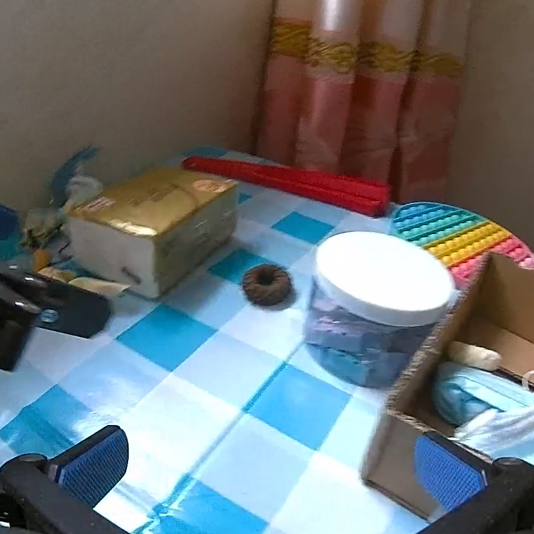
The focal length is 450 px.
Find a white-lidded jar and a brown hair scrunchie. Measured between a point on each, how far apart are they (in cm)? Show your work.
White-lidded jar: pixel (379, 290), depth ≈ 28.1 cm
Brown hair scrunchie: pixel (266, 284), depth ≈ 38.8 cm
Difference across the image ≈ 7.5 cm
Depth difference = 38.8 - 28.1 = 10.7 cm
Total distance = √(difference across the image² + depth difference²) = √(7.5² + 10.7²) = 13.1 cm
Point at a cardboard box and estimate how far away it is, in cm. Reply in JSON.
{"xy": [146, 230], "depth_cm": 32.2}
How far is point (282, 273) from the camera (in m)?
0.382
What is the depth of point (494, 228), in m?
0.542
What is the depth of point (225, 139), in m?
0.716
